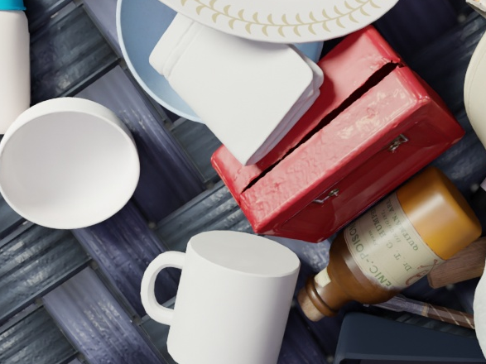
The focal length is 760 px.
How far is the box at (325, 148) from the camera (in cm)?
56.1
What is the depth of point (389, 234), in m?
0.58
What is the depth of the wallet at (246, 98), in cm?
52.0
